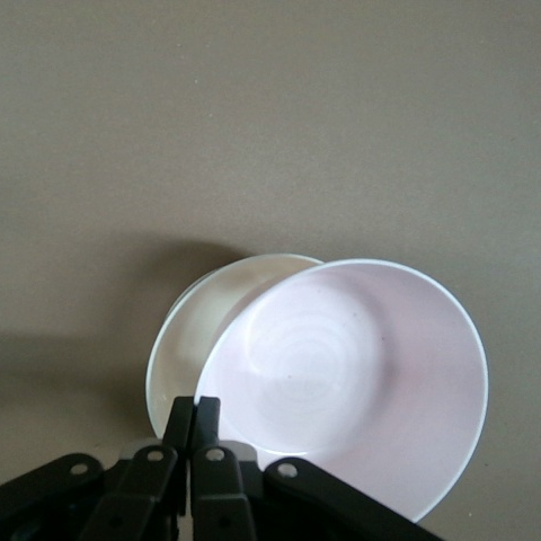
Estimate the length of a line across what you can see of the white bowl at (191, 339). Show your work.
Actual size: about 9.9 cm
Opposite edges: (145, 393), (274, 253)
Apparent size = sqrt((274 - 145)^2 + (393 - 253)^2) = 190 px
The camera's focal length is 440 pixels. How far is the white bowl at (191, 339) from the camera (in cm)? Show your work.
Depth = focal length * actual size / apparent size = 440 * 9.9 / 190 = 22.9 cm
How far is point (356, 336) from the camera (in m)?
0.202
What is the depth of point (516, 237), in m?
0.287
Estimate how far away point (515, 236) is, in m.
0.286
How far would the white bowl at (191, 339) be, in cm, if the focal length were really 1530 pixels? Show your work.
Depth = focal length * actual size / apparent size = 1530 * 9.9 / 190 = 79.7 cm
